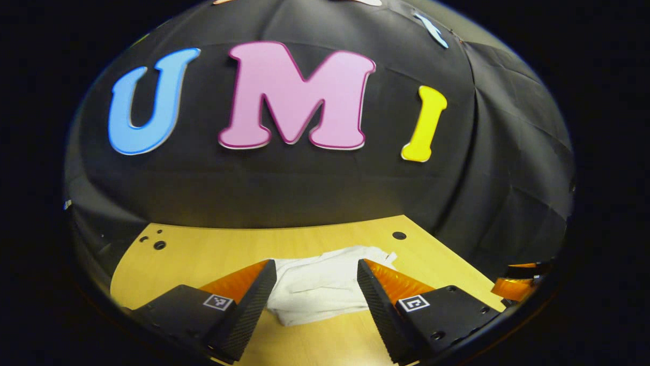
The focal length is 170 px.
Operator: From where this photo was taken, how far away is the white trousers @ (325, 286)? Report lengths in centimeters.
Robot: 33.0 centimeters.
Operator: For the point at (451, 141) and the wooden table @ (200, 257), which is farther from the camera?
Robot: The point at (451, 141).
Operator: Which is the far one, the point at (339, 89) or the point at (412, 116)?
Robot: The point at (412, 116).
Operator: What distance is the point at (198, 218) from the camera at? Report lengths in centimeters.
Robot: 44.1 centimeters.
Operator: distance from the wooden table @ (200, 257) to the white trousers @ (325, 286)? Report lengths in centimeters.
Robot: 36.1 centimeters.
Operator: Given 90 centimeters, is the point at (283, 161) nearer the camera than that? (yes/no)
Robot: Yes.
